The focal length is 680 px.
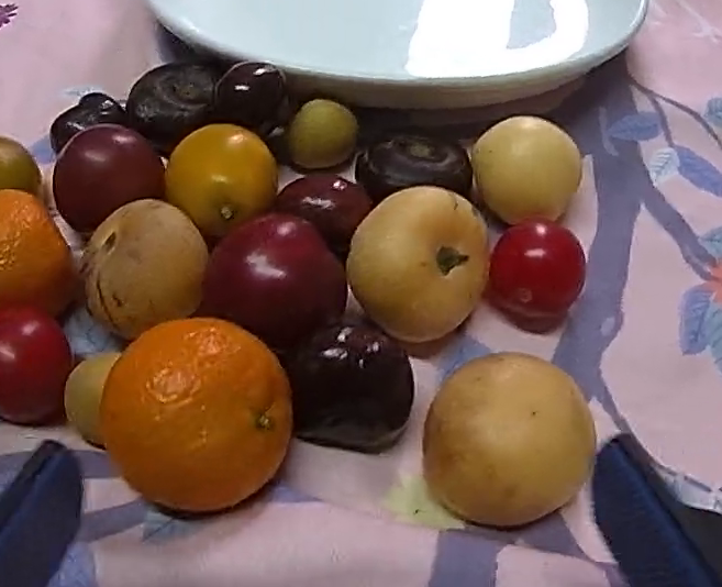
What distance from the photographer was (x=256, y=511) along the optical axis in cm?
15.1

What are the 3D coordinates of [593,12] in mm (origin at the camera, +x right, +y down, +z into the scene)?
(120, -141, 309)

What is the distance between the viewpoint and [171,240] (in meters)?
0.184

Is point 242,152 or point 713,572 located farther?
point 242,152

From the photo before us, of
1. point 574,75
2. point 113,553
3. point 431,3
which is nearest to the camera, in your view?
point 113,553

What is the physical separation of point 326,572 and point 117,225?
0.377 feet

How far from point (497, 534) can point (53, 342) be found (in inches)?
5.07

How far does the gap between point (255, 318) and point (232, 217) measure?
0.038 m

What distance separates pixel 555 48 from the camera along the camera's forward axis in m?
0.295

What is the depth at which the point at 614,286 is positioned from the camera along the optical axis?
0.219 m

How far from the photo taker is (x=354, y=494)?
17.0cm

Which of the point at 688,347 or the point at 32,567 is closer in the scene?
the point at 32,567

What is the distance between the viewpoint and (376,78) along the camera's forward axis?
0.229 m

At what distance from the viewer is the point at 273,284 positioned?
179mm

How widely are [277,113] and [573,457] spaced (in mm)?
147

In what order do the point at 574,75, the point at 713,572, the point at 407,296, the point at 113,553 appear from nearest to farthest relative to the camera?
1. the point at 713,572
2. the point at 113,553
3. the point at 407,296
4. the point at 574,75

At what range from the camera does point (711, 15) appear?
33.5 centimetres

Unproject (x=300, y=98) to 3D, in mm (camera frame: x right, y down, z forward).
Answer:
(-23, -73, 246)

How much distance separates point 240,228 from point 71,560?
0.334 feet

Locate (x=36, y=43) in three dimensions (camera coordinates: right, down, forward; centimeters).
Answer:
(-16.9, -12.9, 30.7)

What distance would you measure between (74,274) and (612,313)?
172 millimetres

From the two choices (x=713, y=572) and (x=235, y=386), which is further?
(x=235, y=386)

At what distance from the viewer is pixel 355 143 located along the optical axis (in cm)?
24.4
